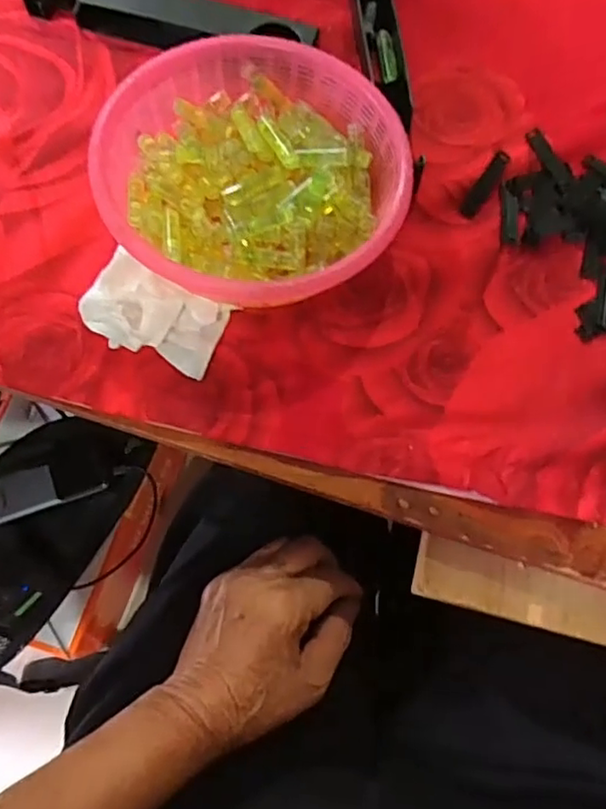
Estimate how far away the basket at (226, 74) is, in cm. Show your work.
Endpoints: (88, 171), (411, 171)
Physical size ≈ 18.8 cm
Apparent size = 411 - 88 = 323 px
Focal length ≈ 620 px
Depth = focal length × physical size / apparent size = 620 × 18.8 / 323 = 36.1 cm
